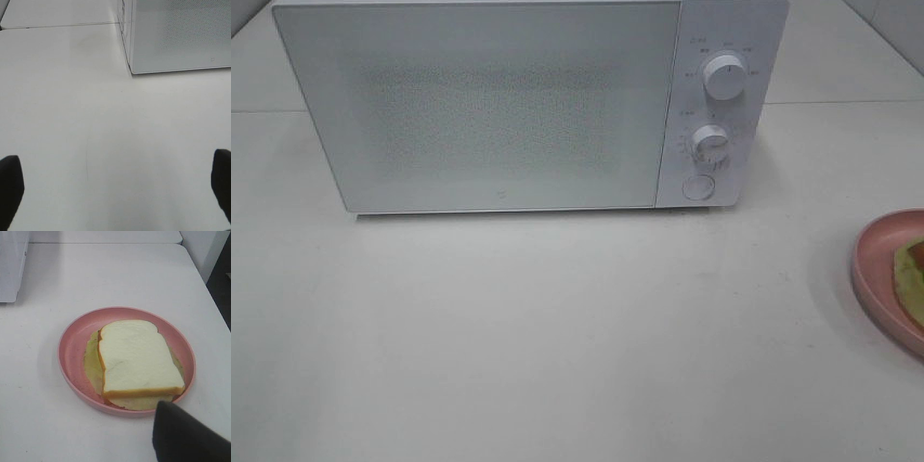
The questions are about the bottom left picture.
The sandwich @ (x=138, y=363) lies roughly 27.8 cm from the fingertips.
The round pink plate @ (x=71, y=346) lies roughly 33.5 cm from the fingertips.
